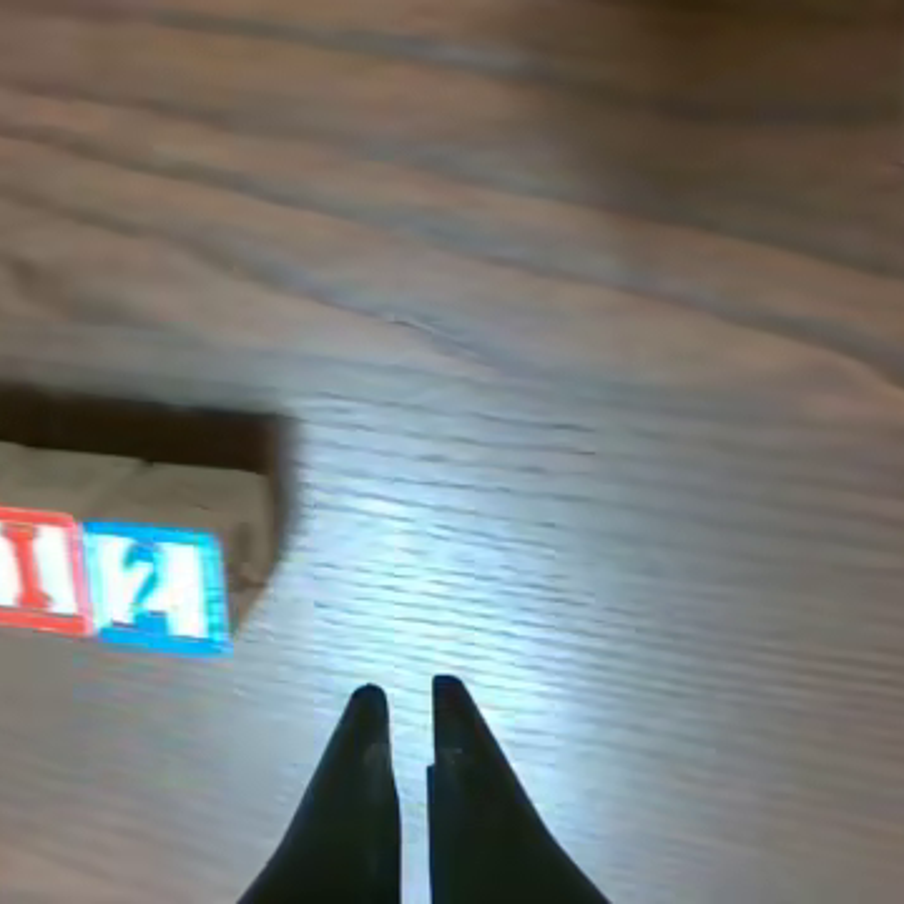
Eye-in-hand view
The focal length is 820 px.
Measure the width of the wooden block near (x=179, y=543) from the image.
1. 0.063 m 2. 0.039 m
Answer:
2. 0.039 m
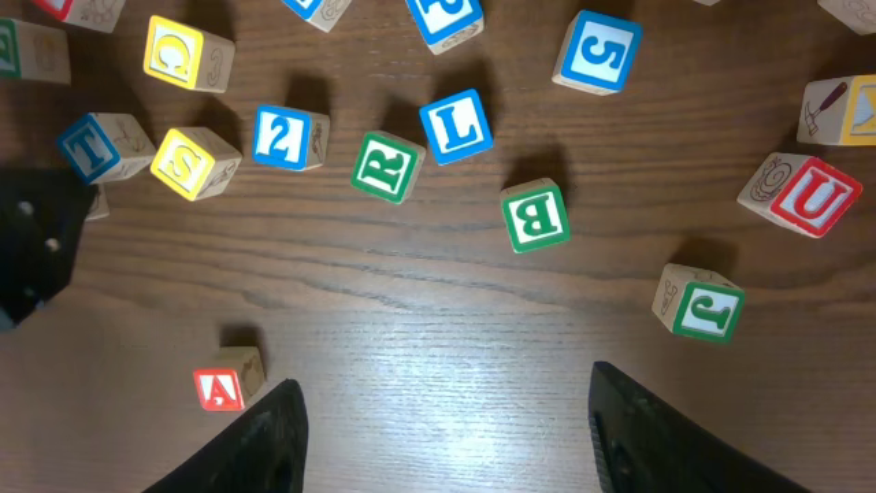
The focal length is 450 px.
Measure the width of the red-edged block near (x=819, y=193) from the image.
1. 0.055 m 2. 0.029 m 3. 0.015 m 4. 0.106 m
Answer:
2. 0.029 m
